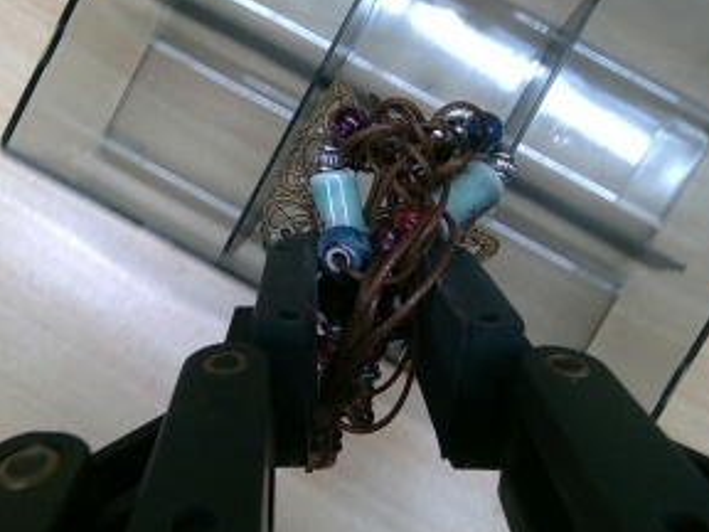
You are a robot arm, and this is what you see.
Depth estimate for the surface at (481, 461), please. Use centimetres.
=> 8
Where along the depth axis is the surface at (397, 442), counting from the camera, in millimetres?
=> 185
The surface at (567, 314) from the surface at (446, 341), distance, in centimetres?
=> 11
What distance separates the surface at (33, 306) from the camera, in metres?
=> 0.18
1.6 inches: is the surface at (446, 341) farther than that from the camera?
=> yes
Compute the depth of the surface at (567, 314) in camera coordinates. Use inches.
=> 7
